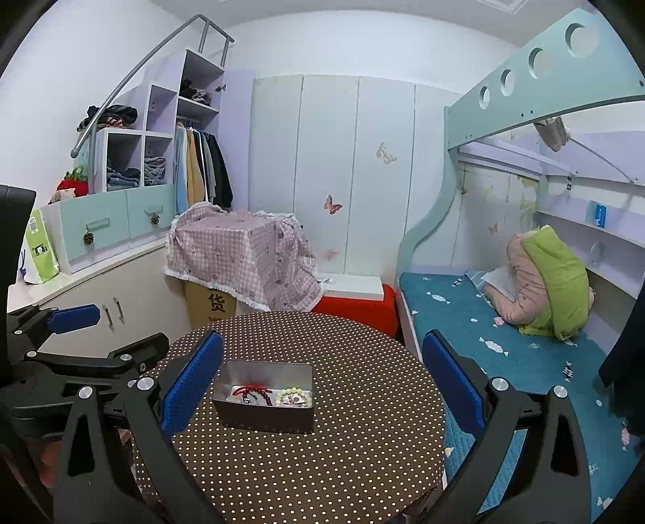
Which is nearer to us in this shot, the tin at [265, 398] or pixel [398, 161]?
The tin at [265, 398].
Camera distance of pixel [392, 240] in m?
1.69 metres.
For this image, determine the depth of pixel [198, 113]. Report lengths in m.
1.35 metres.
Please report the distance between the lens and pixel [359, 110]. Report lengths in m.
1.44 metres.
